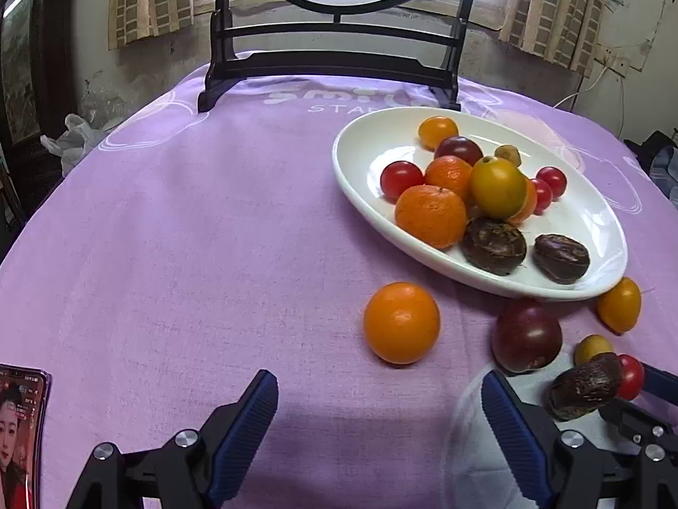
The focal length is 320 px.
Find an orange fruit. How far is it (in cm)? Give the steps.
Location: (402, 323)
Endpoints: (401, 282), (401, 365)
Apparent size = 365 - 282 = 83 px
Physical size ~ 3.9 cm
Depth = focal length * physical size / apparent size = 320 * 3.9 / 83 = 15.0 cm
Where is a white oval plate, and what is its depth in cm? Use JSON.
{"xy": [597, 222], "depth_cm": 23.9}
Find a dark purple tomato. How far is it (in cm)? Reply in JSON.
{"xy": [526, 334], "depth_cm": 14.3}
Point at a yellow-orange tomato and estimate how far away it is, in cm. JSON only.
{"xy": [619, 305], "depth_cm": 17.4}
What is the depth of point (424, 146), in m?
0.29
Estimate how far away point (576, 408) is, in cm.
12.9
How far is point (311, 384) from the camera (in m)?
0.14
